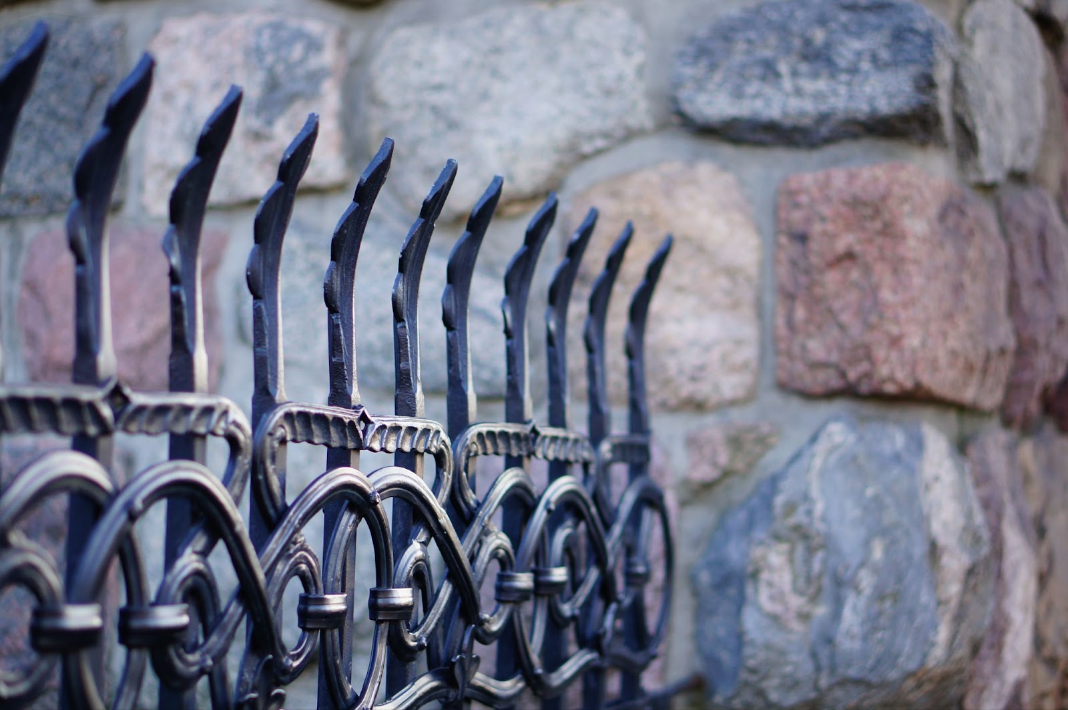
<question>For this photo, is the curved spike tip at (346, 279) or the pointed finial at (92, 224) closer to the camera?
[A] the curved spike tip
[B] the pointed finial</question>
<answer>B</answer>
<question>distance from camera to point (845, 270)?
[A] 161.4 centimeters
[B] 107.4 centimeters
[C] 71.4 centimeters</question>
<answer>A</answer>
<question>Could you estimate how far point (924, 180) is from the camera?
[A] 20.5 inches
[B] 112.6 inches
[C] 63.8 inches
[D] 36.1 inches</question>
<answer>C</answer>
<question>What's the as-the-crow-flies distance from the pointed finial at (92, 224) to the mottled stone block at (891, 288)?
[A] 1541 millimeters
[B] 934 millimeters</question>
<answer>B</answer>
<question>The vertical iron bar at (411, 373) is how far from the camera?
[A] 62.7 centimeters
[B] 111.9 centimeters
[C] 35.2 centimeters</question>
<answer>B</answer>
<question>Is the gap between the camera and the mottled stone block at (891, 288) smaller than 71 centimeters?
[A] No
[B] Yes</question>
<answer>A</answer>
